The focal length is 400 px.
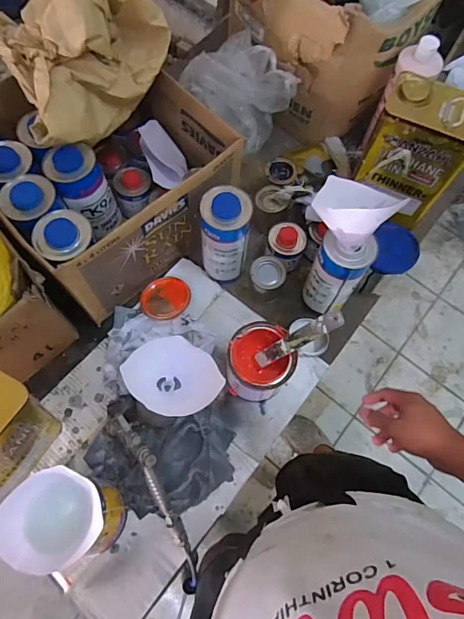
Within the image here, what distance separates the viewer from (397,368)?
1438 mm

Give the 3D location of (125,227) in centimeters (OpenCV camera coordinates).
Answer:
(-15.7, -12.1, 58.7)

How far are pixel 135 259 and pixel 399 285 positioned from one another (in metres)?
1.241

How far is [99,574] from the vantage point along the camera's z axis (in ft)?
1.925

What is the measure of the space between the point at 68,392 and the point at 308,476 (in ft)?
1.511

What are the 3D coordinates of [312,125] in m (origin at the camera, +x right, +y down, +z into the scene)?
(0.179, -0.409, 0.881)

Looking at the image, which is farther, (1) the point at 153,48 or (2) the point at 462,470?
(1) the point at 153,48

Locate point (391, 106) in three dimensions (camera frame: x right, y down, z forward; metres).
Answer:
(0.262, -0.333, 0.649)

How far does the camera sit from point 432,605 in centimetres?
23.5

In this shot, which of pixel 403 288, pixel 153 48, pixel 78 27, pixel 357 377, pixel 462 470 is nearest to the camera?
pixel 462 470

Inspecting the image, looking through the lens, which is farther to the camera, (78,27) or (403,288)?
(403,288)

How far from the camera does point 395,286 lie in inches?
62.31

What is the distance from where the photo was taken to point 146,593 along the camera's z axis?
1.915 ft

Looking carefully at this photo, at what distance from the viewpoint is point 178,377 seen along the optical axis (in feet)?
2.003

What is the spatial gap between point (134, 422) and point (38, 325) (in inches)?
8.50

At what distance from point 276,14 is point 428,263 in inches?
47.39

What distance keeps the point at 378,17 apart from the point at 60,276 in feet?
2.424

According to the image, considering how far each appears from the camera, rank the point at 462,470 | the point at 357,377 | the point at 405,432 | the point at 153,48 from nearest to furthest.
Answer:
1. the point at 462,470
2. the point at 405,432
3. the point at 153,48
4. the point at 357,377

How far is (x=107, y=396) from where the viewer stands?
0.685 meters

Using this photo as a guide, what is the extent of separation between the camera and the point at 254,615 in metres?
0.307

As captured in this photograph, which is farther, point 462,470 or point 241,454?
point 241,454

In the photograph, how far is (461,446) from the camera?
435 mm

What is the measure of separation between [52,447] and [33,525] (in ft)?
0.592
